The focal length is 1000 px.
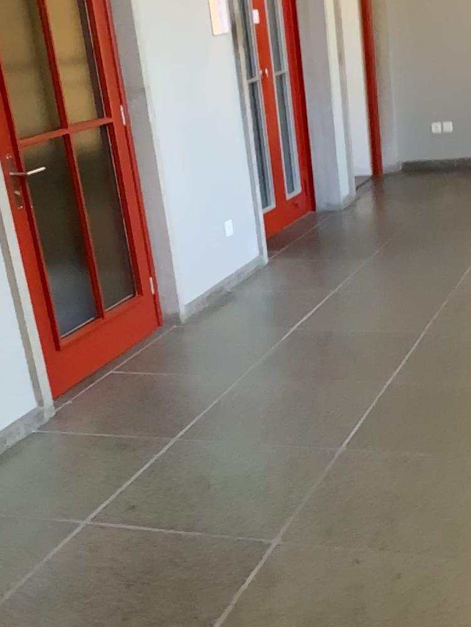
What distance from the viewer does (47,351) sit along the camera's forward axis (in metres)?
4.40

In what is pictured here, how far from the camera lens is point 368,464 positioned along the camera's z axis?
3.45m

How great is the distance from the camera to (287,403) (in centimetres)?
410

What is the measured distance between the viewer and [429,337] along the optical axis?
4678 millimetres

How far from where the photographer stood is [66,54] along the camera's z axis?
472 centimetres

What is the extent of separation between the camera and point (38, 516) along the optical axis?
3416 millimetres

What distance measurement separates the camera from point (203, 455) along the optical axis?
3.73m

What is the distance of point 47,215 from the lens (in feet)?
14.9
